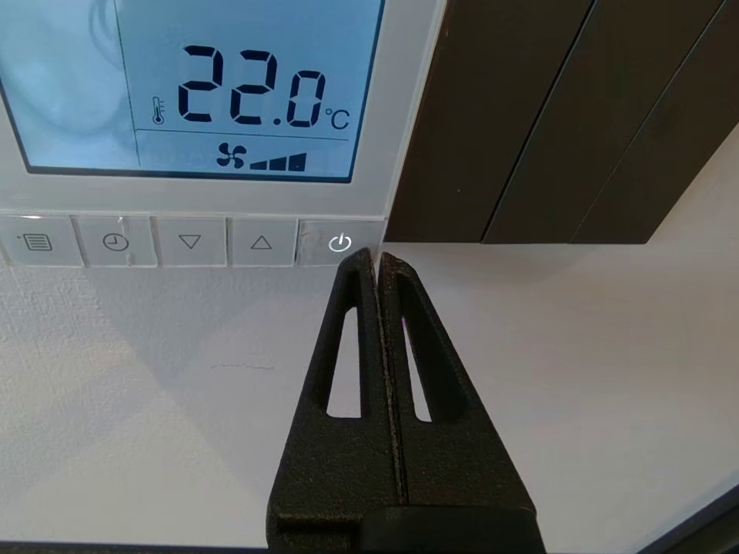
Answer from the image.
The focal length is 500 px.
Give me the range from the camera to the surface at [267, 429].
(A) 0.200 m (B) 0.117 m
(A)
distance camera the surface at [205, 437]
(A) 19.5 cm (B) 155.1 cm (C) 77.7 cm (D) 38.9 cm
(A)
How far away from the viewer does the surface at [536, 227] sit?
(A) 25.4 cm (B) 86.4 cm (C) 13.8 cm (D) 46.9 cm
(C)
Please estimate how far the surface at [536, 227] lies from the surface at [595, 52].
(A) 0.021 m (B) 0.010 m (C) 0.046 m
(C)
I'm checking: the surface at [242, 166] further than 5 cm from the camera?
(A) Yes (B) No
(A)
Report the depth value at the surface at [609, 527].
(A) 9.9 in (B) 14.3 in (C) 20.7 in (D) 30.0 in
(B)
